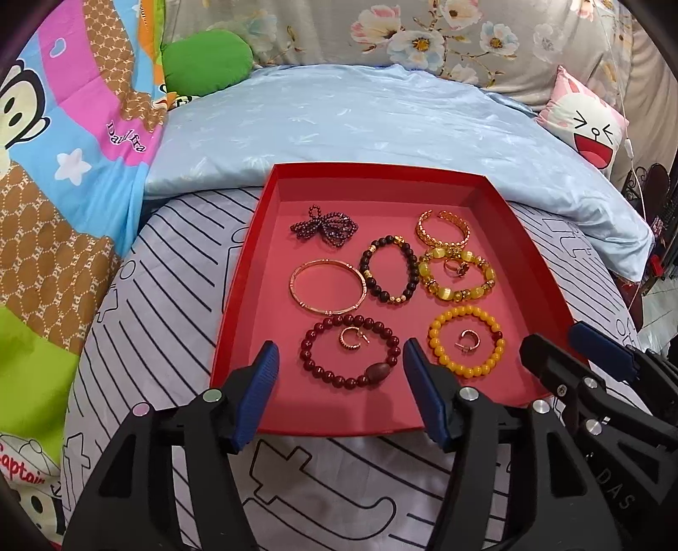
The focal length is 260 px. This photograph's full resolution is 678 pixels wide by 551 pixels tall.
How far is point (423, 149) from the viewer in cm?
31.6

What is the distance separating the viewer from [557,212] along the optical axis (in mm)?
300

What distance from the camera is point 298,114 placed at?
1.264ft

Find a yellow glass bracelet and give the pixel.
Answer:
[487, 276]

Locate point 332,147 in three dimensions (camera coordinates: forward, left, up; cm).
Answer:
(30.3, 0.9, 16.3)

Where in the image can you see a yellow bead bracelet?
(496, 352)

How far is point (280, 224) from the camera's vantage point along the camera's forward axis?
0.255 metres

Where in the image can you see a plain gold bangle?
(297,271)

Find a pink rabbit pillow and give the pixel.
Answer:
[589,123]

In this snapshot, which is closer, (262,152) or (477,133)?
(262,152)

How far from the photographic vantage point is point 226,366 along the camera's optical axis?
0.131m

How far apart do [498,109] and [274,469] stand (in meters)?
1.024

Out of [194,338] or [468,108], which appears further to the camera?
[468,108]

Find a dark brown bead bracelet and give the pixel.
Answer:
(413,263)

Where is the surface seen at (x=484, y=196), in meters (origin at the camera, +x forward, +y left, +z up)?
(0.253, -0.164, 0.090)

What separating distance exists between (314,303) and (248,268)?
0.186ft

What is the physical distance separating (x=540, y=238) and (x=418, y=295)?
0.691 ft

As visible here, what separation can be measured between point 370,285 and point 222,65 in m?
0.864

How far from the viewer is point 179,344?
0.173 metres

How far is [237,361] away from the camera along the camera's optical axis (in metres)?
0.148

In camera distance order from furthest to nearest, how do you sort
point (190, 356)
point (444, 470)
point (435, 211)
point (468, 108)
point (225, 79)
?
1. point (225, 79)
2. point (468, 108)
3. point (435, 211)
4. point (190, 356)
5. point (444, 470)

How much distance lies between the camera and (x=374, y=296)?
0.206 meters

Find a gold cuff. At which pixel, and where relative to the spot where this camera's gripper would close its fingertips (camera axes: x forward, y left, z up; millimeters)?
(463, 227), offset (125, -134, 86)
